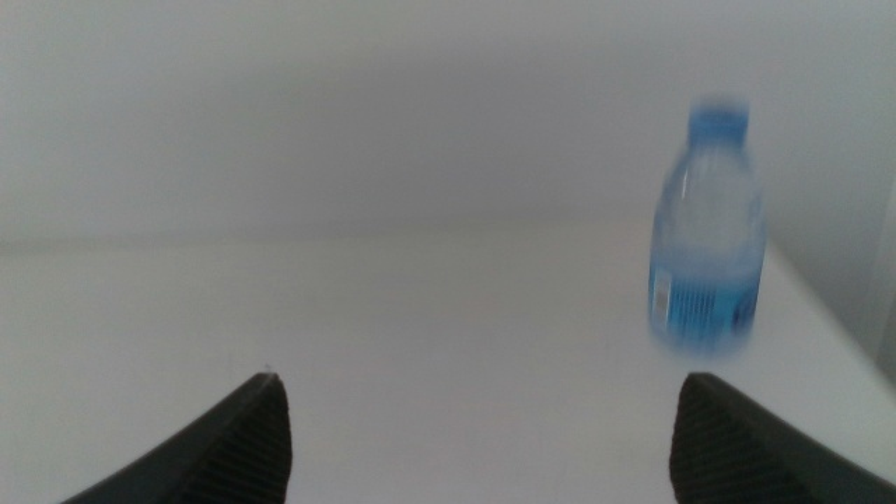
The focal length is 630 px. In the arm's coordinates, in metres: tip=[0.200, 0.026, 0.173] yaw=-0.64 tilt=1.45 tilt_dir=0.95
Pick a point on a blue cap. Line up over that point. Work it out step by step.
Blue cap: pixel (717, 125)
Where the gripper would land: below the picture
Error right in the picture ≈ 0.135 m
Error up in the picture ≈ 0.248 m
Picture right, in the arm's axes = (cos(yaw), sin(yaw)) = (cos(-0.64), sin(-0.64)) = (0.802, -0.597)
Picture up, in the arm's axes = (-sin(yaw), cos(yaw)) = (0.597, 0.802)
Move = error right * picture right + error up * picture up = 0.135 * (0.802, -0.597) + 0.248 * (0.597, 0.802) = (0.256, 0.118) m
Target = tip + move = (0.200, 0.026) + (0.256, 0.118) = (0.456, 0.144) m
Length of the move = sqrt(0.256^2 + 0.118^2) = 0.282 m
Lined up to begin with (within 0.02 m)? 0.282 >= 0.02, so no
